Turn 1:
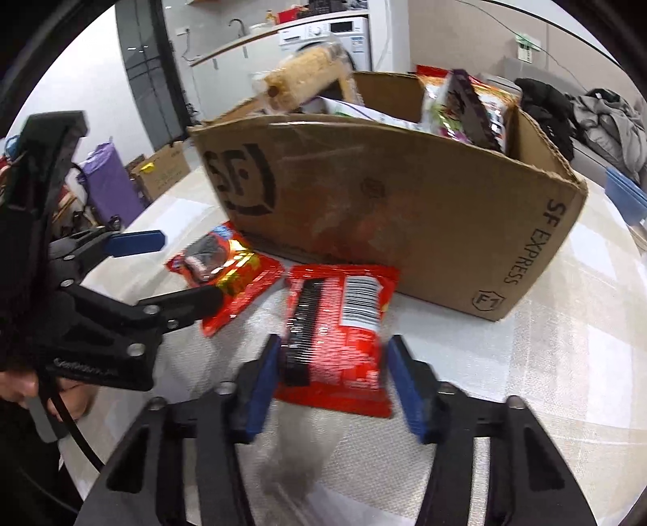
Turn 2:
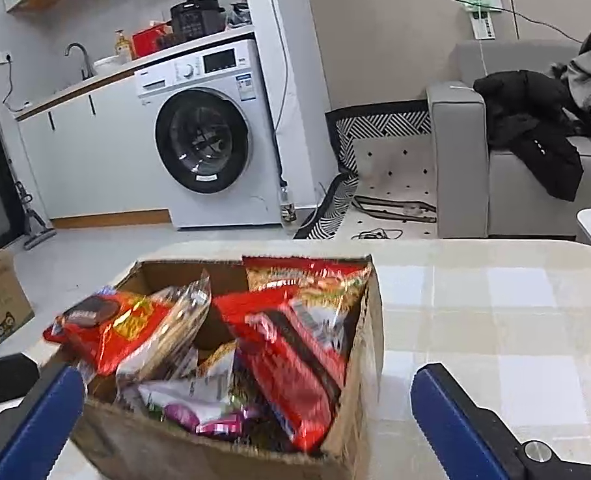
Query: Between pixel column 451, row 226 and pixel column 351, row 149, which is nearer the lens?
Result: The closer one is pixel column 451, row 226.
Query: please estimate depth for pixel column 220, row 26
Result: Roughly 2074 mm.
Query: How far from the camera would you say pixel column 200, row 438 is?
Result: 159 mm or so.
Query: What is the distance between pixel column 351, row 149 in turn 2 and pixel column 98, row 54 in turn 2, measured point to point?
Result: Best guess: 2000 mm.
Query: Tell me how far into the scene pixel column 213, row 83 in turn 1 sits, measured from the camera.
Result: 1743 mm, roughly.
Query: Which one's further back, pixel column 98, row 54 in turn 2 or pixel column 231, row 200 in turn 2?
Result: The more distant is pixel column 98, row 54 in turn 2.
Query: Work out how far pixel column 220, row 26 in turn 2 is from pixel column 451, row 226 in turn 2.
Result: About 1681 mm, straight-line.
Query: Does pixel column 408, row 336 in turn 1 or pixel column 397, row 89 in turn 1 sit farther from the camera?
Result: Pixel column 397, row 89 in turn 1.
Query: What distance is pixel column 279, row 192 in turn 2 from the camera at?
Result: Around 1998 mm.
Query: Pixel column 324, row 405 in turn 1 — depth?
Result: Depth: 105 mm.
